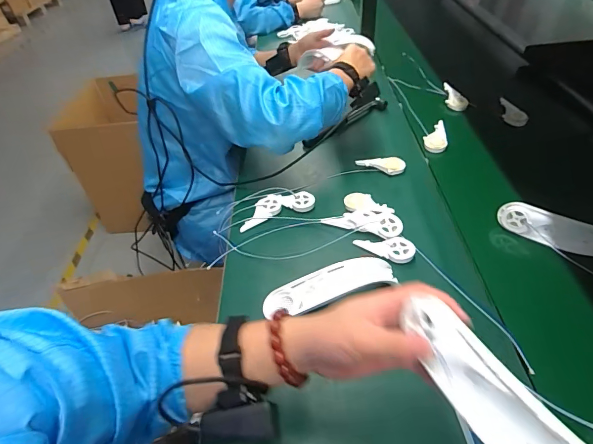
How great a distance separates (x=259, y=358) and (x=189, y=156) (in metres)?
0.642

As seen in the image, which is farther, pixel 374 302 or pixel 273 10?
pixel 273 10

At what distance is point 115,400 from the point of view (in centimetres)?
30.3

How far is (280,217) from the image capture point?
684mm

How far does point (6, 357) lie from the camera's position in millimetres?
225

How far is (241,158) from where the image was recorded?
2.830 ft

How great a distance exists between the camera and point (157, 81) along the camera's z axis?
77.1cm

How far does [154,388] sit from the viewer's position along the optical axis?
34.5 cm

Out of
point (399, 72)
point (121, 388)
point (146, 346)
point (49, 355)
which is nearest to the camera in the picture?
point (49, 355)

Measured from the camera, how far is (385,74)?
43.26 inches

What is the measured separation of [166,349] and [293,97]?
445 mm

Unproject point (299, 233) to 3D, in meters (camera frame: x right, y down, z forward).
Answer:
(0.005, 0.021, 0.662)

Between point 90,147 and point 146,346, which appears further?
point 90,147

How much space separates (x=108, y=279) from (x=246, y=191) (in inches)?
20.68

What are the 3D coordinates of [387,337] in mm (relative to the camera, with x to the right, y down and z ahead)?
(75, 96, 312)

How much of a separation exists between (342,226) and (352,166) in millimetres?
178

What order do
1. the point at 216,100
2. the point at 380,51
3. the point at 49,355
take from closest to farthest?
the point at 49,355 < the point at 216,100 < the point at 380,51

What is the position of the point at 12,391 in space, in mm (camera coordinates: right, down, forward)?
(-162, 97, 206)

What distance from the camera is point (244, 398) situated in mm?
343

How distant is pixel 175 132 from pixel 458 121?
0.662m

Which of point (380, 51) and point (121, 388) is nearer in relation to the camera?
point (121, 388)

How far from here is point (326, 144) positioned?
866 mm

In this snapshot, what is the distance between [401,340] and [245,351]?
14.7 centimetres
